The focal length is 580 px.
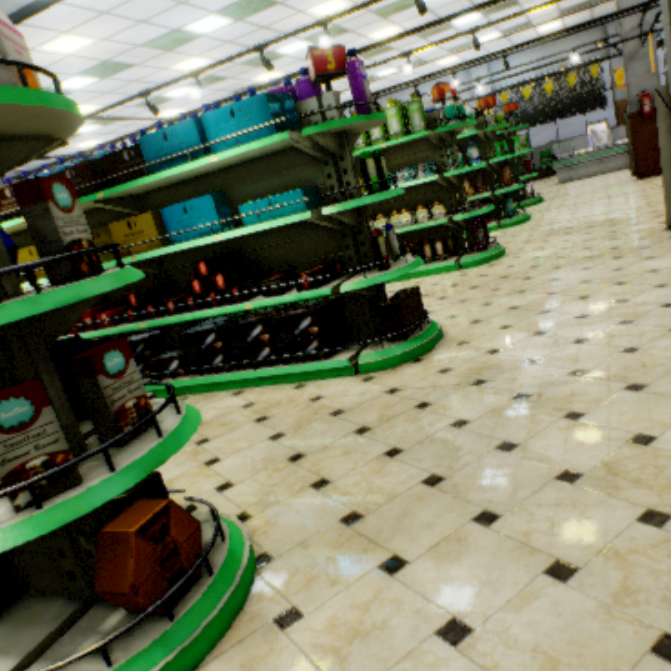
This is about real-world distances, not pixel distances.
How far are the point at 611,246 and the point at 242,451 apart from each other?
553 centimetres

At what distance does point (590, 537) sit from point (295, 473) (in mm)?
1653

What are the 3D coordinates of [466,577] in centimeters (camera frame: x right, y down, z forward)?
(48, 88, 206)

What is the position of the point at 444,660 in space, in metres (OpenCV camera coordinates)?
(0.33, 0.99, 1.73)

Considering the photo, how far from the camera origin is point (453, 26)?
16194 millimetres

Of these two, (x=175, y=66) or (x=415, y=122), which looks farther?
(x=175, y=66)

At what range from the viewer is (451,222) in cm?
830

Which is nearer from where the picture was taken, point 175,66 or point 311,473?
point 311,473

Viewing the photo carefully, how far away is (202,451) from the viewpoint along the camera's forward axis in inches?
156

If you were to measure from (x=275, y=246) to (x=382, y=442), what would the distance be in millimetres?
2566

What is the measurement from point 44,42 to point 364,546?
35.7 ft

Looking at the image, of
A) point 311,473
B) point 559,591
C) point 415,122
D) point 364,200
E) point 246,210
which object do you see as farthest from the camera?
point 415,122

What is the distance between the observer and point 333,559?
7.81 feet

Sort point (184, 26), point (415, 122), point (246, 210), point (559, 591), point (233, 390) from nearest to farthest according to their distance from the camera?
point (559, 591), point (246, 210), point (233, 390), point (415, 122), point (184, 26)

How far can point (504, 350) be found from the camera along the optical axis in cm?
437

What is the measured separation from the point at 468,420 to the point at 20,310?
2.40 meters

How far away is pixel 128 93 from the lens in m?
14.7

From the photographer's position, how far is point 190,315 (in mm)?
5190

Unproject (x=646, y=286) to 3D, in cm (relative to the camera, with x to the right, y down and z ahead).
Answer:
(275, -42, 502)

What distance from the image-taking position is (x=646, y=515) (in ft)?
6.93

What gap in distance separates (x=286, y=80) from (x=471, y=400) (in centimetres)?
329

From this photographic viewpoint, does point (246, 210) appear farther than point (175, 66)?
No

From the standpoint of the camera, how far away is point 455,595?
78.1 inches
